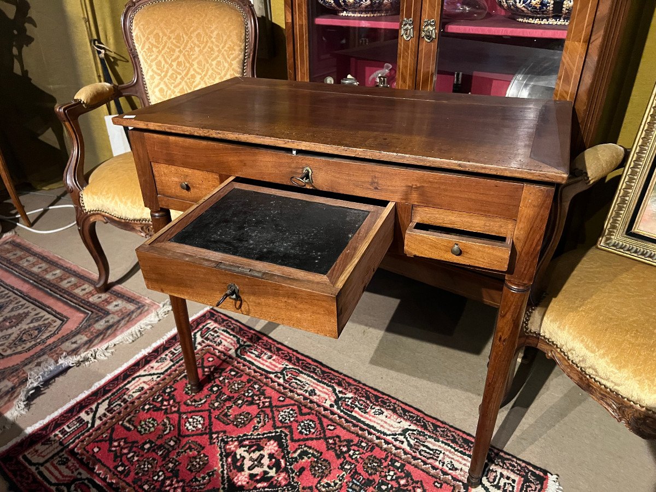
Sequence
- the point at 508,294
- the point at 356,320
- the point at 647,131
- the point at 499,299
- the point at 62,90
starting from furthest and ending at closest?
the point at 62,90
the point at 356,320
the point at 499,299
the point at 647,131
the point at 508,294

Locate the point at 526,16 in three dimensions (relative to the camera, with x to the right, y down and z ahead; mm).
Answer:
(566, -655, 1377)

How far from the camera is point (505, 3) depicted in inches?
54.9

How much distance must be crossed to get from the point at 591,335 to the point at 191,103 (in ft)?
3.84

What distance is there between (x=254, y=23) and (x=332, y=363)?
132 centimetres

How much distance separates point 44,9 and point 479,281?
2543 mm

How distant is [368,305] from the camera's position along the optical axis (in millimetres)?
1973

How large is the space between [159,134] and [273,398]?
34.2 inches

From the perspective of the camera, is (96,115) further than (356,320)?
Yes

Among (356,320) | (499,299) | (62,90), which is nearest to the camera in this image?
(499,299)

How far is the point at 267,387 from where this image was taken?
1579 millimetres

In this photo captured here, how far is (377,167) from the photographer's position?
101 cm

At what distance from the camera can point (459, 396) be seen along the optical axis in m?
1.54

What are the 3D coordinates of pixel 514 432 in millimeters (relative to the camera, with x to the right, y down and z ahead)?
(549, 549, 1425)

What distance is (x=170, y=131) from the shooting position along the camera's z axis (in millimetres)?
1180

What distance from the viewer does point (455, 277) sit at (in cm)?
165

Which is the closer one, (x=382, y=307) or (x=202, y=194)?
(x=202, y=194)

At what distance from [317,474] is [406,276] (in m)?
0.94

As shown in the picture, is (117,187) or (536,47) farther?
(117,187)

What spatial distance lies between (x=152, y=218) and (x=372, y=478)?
0.94 meters

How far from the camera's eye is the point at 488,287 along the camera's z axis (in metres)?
1.59

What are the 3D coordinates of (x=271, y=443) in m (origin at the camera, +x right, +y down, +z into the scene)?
(-0.16, 0.57, 1.40)

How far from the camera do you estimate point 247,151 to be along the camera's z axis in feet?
3.69
